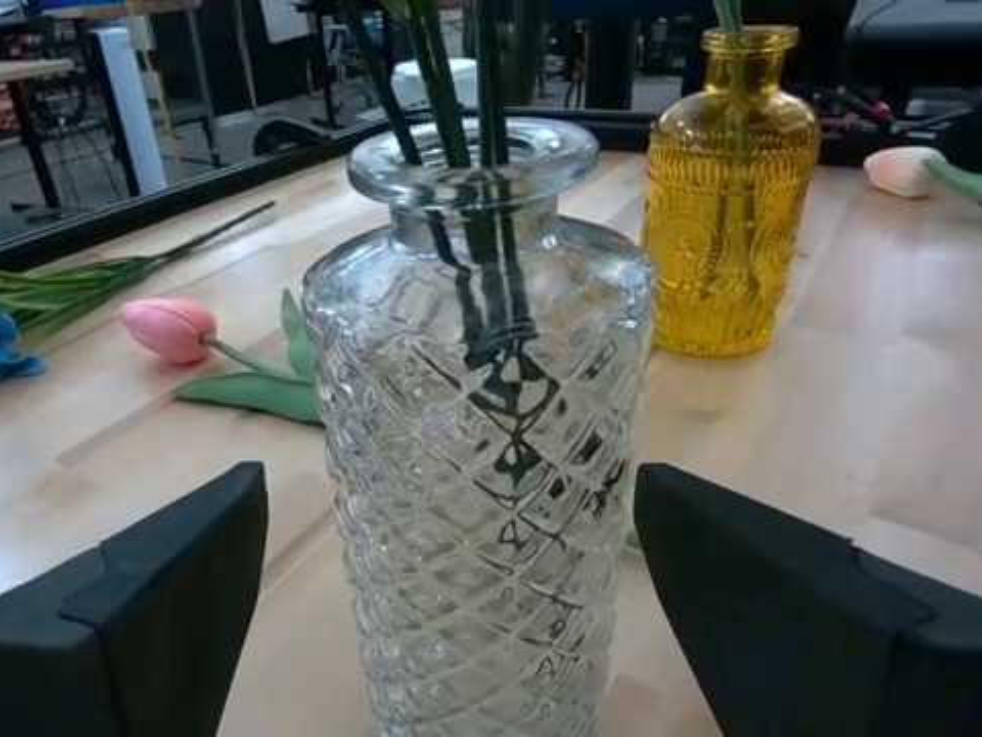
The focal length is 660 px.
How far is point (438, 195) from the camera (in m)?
0.092
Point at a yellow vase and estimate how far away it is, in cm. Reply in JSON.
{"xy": [737, 136], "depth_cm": 25.3}
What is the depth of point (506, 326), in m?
0.093
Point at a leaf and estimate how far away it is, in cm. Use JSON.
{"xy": [250, 389], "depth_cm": 28.8}
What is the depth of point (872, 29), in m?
0.715
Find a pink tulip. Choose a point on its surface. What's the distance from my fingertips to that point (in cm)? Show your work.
Where the fingertips would meet: at (456, 490), depth ≈ 11.0 cm
Pink tulip: at (168, 324), depth ≈ 31.5 cm
Ahead = object depth − fingertip depth = 31.5 − 11.0 = 20.5 cm
Right of the fingertips ≈ -11.7 cm
Down from the fingertips ≈ -4.3 cm
Total distance = √(ahead² + right² + down²) = √(20.5² + (-11.7)² + (-4.3)²) = 24.0 cm
